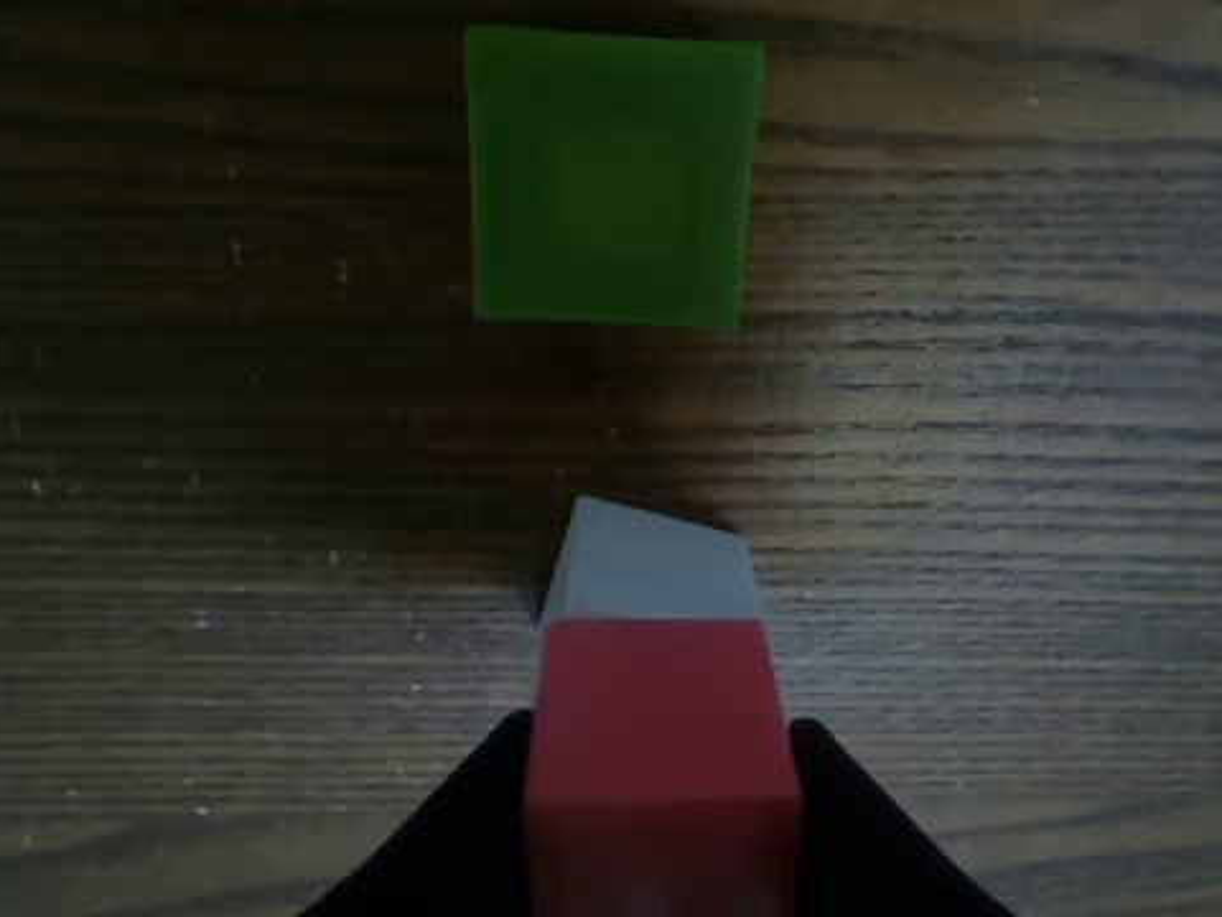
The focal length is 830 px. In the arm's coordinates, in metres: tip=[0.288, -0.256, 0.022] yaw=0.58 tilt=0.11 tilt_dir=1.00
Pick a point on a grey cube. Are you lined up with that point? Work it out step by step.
Grey cube: pixel (653, 566)
Spot straight below the gripper: (655, 766)
Error right in the image ≈ 0.001 m
Error up in the image ≈ 0.015 m
Image right, in the arm's axes = (cos(yaw), sin(yaw)) = (cos(0.58), sin(0.58)) = (0.836, 0.548)
Image up, in the arm's axes = (-sin(yaw), cos(yaw)) = (-0.548, 0.836)
Move = error right × image right + error up × image up = 0.001 × (0.836, 0.548) + 0.015 × (-0.548, 0.836) = (-0.007, 0.013) m
New position = tip + move = (0.288, -0.256) + (-0.007, 0.013) = (0.281, -0.243) m
Length of the move = √((-0.007)² + 0.013²) = 0.015 m
Lined up (within 0.02 m)? 0.015 < 0.02, so yes
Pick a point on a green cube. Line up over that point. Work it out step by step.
Green cube: pixel (617, 174)
Spot straight below the gripper: (655, 766)
Error right in the image ≈ -0.001 m
Error up in the image ≈ 0.065 m
Image right, in the arm's axes = (cos(yaw), sin(yaw)) = (cos(0.58), sin(0.58)) = (0.836, 0.548)
Image up, in the arm's axes = (-sin(yaw), cos(yaw)) = (-0.548, 0.836)
Move = error right × image right + error up × image up = -0.001 × (0.836, 0.548) + 0.065 × (-0.548, 0.836) = (-0.036, 0.054) m
New position = tip + move = (0.288, -0.256) + (-0.036, 0.054) = (0.252, -0.202) m
Length of the move = √((-0.036)² + 0.054²) = 0.065 m
Lined up to begin with (within 0.02 m)? 0.065 ≥ 0.02, so no
